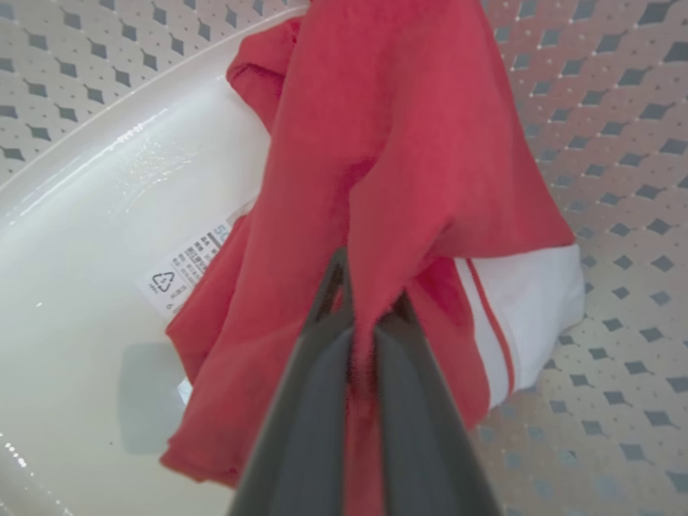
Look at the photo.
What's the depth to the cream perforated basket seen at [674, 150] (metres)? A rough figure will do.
0.11 metres.
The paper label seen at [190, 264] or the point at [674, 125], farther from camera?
The paper label seen at [190, 264].
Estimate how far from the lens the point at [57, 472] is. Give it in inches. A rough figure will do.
7 inches.
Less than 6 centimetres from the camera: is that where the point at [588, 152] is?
Nope.
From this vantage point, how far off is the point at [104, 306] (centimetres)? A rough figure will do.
19 centimetres.
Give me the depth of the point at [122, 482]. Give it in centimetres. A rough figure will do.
19 centimetres.
